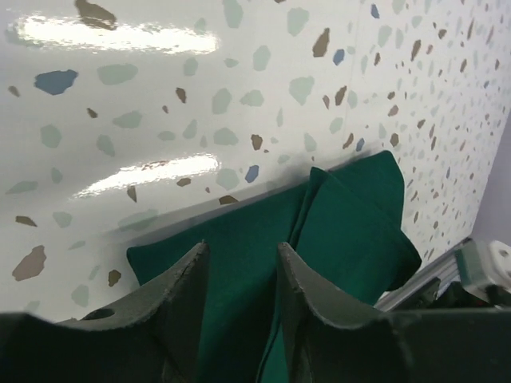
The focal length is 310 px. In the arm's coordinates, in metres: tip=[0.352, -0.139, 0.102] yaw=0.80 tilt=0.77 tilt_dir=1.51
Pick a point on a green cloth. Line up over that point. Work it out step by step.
Green cloth: pixel (339, 219)
Spot straight below the gripper: (169, 191)
Offset right in the picture ≈ 0.145 m
Offset up in the picture ≈ -0.049 m
Picture right, in the arm's axes = (cos(yaw), sin(yaw)) = (cos(0.80), sin(0.80)) = (0.697, 0.717)
Picture up, in the arm's axes = (-sin(yaw), cos(yaw)) = (-0.717, 0.697)
Move = offset right × picture right + offset up × picture up = 0.145 × (0.697, 0.717) + (-0.049) × (-0.717, 0.697) = (0.136, 0.070) m
Goal = tip + move = (0.352, -0.139) + (0.136, 0.070) = (0.488, -0.069) m
Length of the move = √(0.136² + 0.070²) = 0.153 m
Already lined up (within 0.02 m)? 0.153 ≥ 0.02, so no
